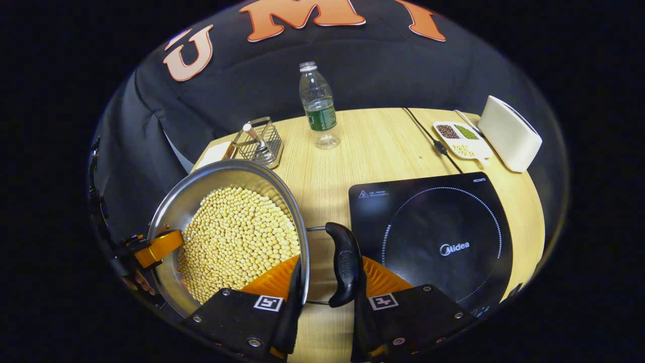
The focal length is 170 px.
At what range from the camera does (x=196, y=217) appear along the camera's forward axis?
0.640ft

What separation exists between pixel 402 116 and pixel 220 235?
1.817 ft

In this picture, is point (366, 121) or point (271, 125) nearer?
point (271, 125)

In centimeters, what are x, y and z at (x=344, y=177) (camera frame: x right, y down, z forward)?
(4.2, -1.7, 31.1)

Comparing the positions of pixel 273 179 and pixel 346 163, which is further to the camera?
pixel 346 163

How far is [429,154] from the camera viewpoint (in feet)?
0.995

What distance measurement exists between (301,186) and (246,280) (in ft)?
0.727

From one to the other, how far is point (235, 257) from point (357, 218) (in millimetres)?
168

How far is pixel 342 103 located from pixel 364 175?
0.393 metres

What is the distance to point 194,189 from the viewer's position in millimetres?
189

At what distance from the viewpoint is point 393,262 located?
15.5 centimetres

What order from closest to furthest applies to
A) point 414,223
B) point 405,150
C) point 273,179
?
point 273,179 → point 414,223 → point 405,150

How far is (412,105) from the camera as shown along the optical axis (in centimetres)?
49.1

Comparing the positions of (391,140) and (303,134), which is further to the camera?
(303,134)

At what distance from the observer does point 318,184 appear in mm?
314

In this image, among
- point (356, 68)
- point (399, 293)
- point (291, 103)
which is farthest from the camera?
point (291, 103)

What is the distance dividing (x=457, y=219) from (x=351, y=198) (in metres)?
0.163

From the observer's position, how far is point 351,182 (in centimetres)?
30.1

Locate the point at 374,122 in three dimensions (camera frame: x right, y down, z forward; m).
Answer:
(0.148, -0.206, 0.417)

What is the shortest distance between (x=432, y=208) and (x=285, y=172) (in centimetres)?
29.9

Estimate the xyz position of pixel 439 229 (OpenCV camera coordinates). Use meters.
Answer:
(0.152, 0.065, 0.164)

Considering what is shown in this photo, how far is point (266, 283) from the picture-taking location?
83 mm

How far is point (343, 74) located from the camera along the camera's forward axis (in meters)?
0.420
